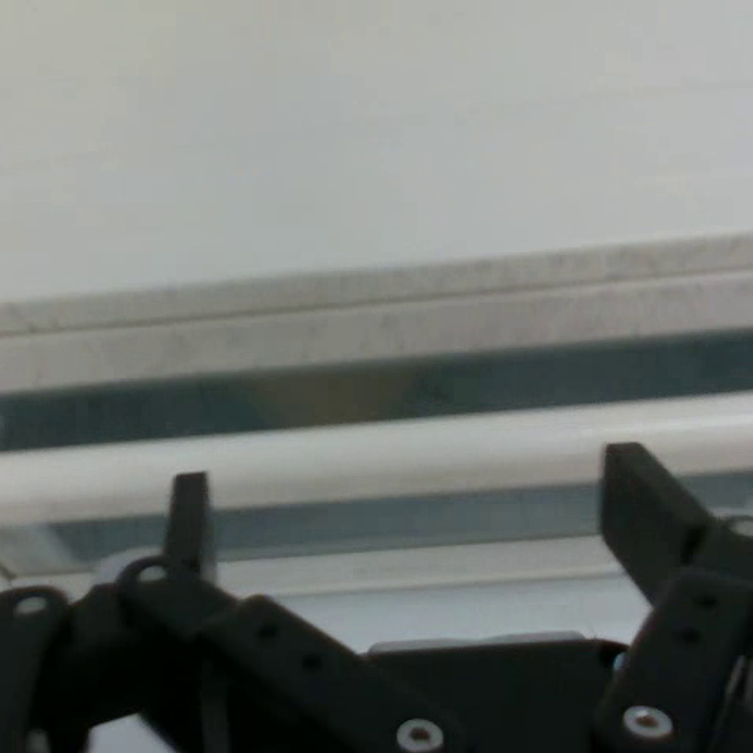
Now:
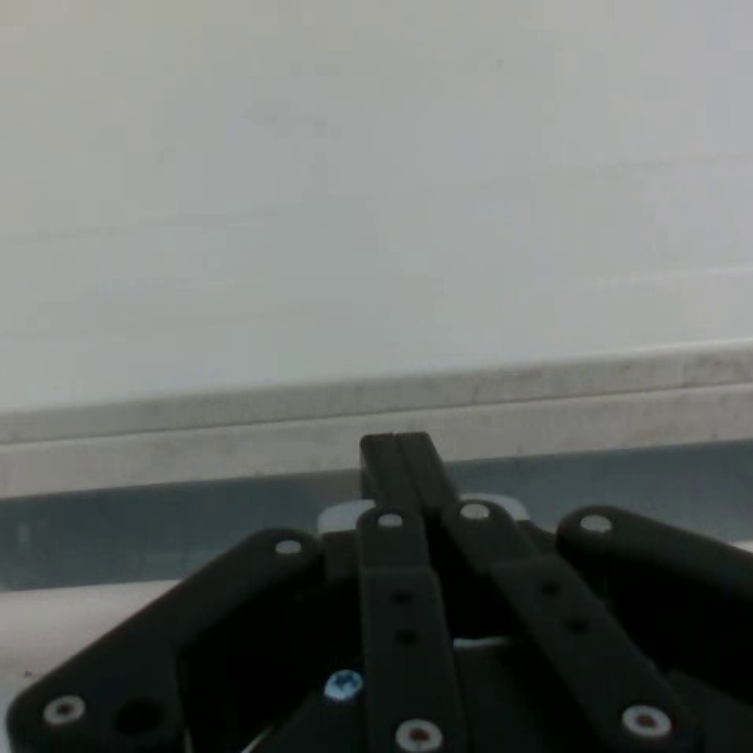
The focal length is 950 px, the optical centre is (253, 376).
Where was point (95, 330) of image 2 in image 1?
[121, 235]
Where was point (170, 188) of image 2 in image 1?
[183, 122]
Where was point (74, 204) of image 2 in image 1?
[101, 135]
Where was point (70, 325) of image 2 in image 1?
[100, 232]
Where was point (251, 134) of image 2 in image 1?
[251, 79]
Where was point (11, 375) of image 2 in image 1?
[51, 272]
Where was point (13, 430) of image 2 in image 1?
[52, 319]
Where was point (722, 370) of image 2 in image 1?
[637, 265]
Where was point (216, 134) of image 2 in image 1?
[221, 79]
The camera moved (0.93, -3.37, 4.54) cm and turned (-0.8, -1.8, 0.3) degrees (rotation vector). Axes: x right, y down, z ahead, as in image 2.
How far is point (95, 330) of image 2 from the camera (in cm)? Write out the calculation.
In image 1: (121, 235)
Lens distortion: small
With the camera's turn undone = (121, 235) rotated by (0.8, 1.8, -0.3) degrees = (150, 223)
Parallax in y = 223 − 330 = -107 px
Pixels from centre = 223 − 376 = -153 px
Depth = (focal length × move down − pixels from centre × move ahead) ÷ parallax = (950 × (-3.37) − (-153) × 4.54) ÷ (-107) = (-3201.5 − (-694.62)) ÷ (-107) = -2506.88 ÷ (-107) = 23.4 cm
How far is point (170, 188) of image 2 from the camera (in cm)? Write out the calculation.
In image 1: (183, 122)
Lens distortion: small
With the camera's turn undone = (183, 122) rotated by (0.8, 1.8, -0.3) degrees = (211, 109)
Parallax in y = 109 − 188 = -79 px
Pixels from centre = 109 − 376 = -267 px
Depth = (focal length × move down − pixels from centre × move ahead) ÷ parallax = (950 × (-3.37) − (-267) × 4.54) ÷ (-79) = (-3201.5 − (-1212.18)) ÷ (-79) = -1989.32 ÷ (-79) = 25.2 cm
